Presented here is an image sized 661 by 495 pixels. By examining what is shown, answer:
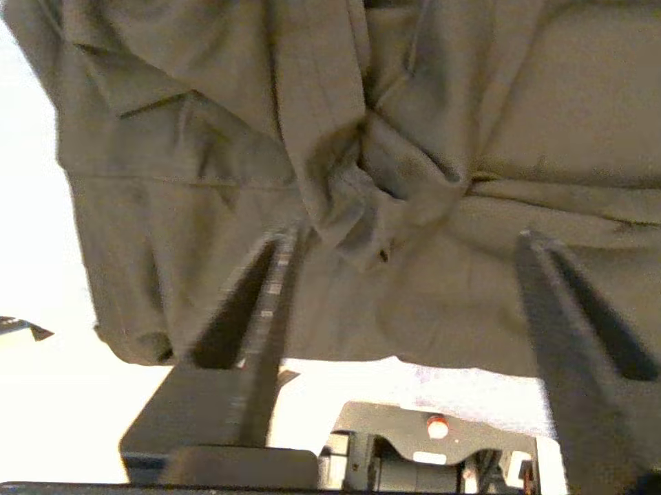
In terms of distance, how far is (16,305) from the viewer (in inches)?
10.70

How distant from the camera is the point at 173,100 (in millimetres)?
213

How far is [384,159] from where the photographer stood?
0.677 feet

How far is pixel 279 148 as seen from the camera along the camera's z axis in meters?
0.213

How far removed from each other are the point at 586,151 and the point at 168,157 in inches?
7.70

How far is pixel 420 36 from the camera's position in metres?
0.188

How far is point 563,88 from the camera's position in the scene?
0.630 feet

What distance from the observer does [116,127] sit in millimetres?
220

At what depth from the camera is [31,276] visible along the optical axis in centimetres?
25.9

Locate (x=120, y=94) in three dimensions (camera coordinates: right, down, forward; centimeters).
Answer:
(-9.3, -6.9, 21.0)

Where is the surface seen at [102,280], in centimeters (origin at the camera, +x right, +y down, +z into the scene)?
(-11.7, 1.7, 24.3)

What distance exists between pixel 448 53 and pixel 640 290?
148 millimetres

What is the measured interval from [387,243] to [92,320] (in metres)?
0.176

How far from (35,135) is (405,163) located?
0.595 feet
